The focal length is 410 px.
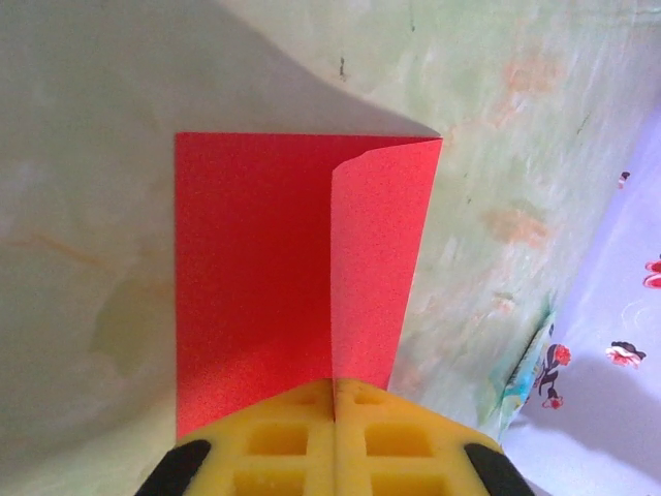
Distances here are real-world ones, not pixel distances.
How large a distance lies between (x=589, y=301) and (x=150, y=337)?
0.71 meters

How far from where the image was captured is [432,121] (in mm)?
134

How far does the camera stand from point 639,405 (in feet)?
1.91

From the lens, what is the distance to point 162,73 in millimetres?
66

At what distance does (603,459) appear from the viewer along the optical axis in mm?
601

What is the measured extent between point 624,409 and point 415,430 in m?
0.70

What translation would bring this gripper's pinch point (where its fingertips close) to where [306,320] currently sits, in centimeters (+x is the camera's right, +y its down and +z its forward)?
(-0.8, -0.8, 2.3)

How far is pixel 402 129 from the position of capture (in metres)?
0.12

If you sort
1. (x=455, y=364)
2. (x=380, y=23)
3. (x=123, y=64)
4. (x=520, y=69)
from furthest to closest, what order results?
1. (x=455, y=364)
2. (x=520, y=69)
3. (x=380, y=23)
4. (x=123, y=64)

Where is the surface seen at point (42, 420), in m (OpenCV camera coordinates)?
(-0.051, 0.030, 0.071)

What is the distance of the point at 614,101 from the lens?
0.35 meters

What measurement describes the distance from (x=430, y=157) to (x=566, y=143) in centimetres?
19.3

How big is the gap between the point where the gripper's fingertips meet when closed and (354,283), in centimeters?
4.0

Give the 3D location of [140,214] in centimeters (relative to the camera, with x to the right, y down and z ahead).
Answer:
(-3.3, -0.6, 7.1)

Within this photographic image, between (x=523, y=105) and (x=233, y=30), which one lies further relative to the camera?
(x=523, y=105)

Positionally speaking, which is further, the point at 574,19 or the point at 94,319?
the point at 574,19

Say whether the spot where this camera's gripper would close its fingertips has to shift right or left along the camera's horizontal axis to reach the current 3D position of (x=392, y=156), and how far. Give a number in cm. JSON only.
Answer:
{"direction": "right", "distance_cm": 1.8}

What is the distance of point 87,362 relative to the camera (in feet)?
0.24

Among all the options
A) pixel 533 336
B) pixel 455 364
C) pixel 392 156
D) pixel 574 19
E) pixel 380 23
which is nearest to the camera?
pixel 380 23

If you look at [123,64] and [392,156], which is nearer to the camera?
[123,64]

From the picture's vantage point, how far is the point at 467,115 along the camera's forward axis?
5.98 inches

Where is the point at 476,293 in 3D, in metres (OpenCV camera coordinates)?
(0.087, 0.027, 0.241)

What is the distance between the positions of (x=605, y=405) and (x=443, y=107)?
0.67m

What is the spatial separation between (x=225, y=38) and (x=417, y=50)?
0.06m

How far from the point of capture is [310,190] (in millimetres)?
101

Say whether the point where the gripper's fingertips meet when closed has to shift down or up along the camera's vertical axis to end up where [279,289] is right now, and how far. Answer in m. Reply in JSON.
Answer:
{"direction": "up", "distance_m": 0.019}

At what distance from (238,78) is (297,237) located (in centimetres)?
4.1
